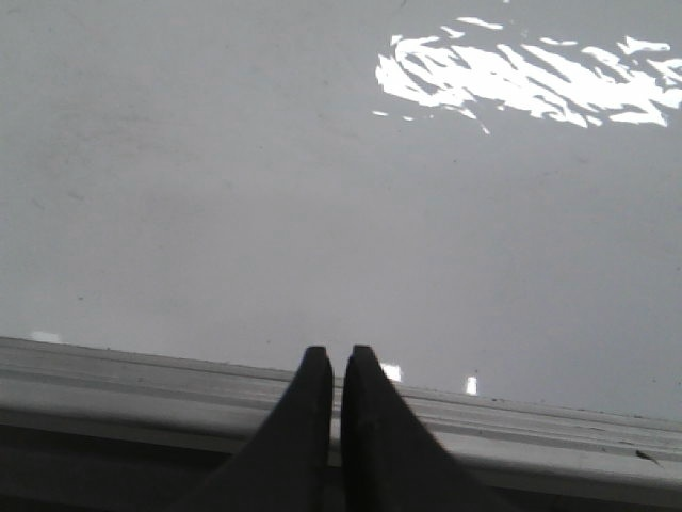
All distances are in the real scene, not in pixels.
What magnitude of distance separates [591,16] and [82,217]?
0.605ft

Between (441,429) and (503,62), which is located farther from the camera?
(503,62)

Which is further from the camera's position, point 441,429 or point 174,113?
point 174,113

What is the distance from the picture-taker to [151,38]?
0.592 feet

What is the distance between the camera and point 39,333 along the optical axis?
0.539 feet

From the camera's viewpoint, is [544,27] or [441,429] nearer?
[441,429]

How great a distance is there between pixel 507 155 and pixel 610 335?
0.066m

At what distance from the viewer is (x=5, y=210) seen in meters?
0.172

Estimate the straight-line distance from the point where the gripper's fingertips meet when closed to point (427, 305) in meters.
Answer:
0.061

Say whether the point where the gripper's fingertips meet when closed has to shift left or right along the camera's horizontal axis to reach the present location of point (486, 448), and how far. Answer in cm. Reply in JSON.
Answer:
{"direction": "right", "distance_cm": 4.2}

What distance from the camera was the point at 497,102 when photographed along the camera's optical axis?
179 mm

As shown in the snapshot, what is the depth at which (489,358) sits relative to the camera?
167mm

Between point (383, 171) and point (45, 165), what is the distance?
11.1 centimetres

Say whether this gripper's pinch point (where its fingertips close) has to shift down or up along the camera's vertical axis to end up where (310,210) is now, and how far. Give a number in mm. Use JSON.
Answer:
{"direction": "up", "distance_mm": 41}

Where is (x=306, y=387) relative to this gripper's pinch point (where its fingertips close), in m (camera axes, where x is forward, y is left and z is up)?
(-0.024, 0.006, 0.006)

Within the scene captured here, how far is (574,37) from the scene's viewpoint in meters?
0.182

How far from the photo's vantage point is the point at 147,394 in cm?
14.7

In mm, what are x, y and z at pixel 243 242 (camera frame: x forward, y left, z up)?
(170, 32, -3)

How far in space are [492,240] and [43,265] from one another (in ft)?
0.473

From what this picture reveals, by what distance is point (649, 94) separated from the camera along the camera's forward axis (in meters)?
0.180

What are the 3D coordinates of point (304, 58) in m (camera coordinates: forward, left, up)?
(0.180, 0.013, 0.060)

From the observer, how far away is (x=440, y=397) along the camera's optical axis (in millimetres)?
162

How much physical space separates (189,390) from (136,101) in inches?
3.80

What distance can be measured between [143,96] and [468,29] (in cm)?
11.3

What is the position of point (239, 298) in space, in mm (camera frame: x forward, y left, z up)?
(167, 33, -20)
